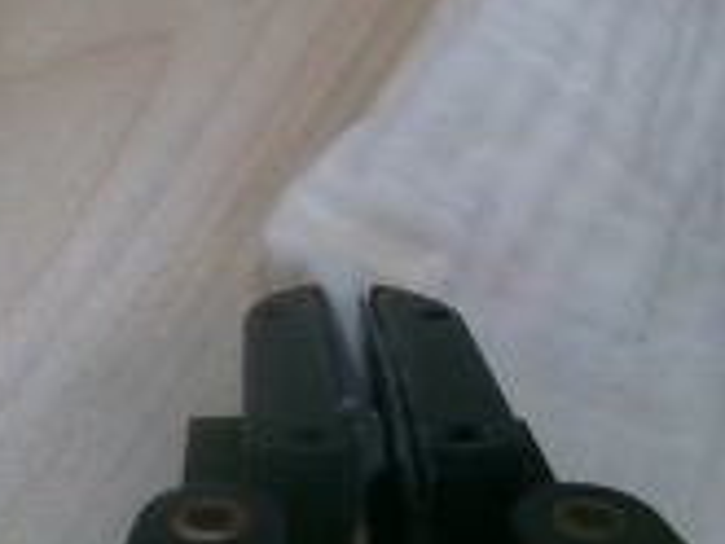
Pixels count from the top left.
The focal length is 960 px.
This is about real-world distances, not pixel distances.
Q: How much is the distance from the spot at 305,28 to the spot at 191,309? No need to be exact.
A: 49 mm
Q: Which one's nearer, the spot at 525,160 or the spot at 305,28?
A: the spot at 525,160
Q: Which is closer to where the photo was taken from, the spot at 54,304 or the spot at 274,10?
A: the spot at 54,304
Q: I'd like the distance from the camera to the spot at 191,309. No need to be exact.
A: 116 mm
